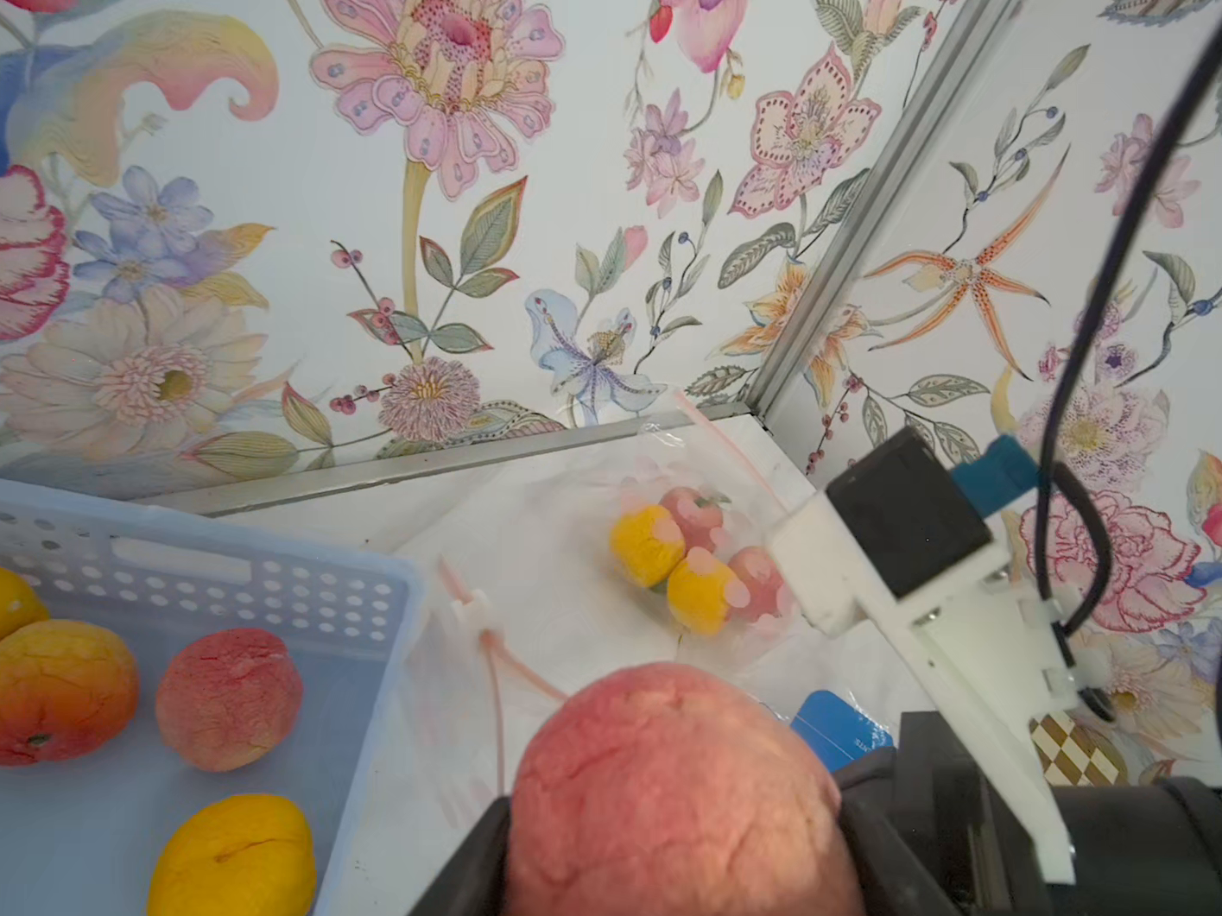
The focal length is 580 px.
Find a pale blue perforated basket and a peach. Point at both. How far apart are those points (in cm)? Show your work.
Pale blue perforated basket: pixel (8, 861), depth ≈ 26.6 cm
Peach: pixel (232, 688), depth ≈ 29.6 cm
Offset in the image plane ≈ 10.3 cm
Depth offset = 29.6 - 26.6 = 3.0 cm
Distance = √(offset in the image plane² + depth offset²) = √(10.3² + 3.0²) = 10.7 cm
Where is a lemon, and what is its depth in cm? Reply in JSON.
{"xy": [232, 887], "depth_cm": 24.9}
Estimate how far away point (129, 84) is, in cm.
28.9
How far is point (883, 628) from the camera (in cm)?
12.4
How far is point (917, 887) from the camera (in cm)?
7.3
